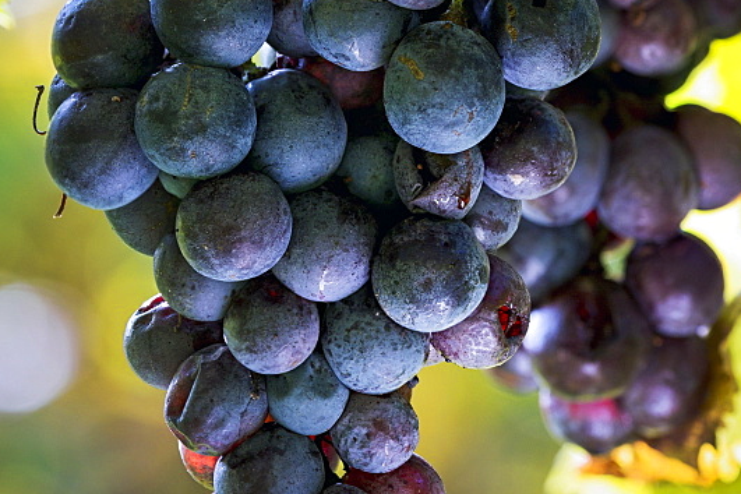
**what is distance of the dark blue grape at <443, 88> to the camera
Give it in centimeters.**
20.7

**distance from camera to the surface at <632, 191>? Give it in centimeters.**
29.4

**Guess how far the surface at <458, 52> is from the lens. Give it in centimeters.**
20.9

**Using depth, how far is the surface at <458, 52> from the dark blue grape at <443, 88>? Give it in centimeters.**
0.6

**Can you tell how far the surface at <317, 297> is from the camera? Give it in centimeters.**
22.1

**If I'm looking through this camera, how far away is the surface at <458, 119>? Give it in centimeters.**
20.8

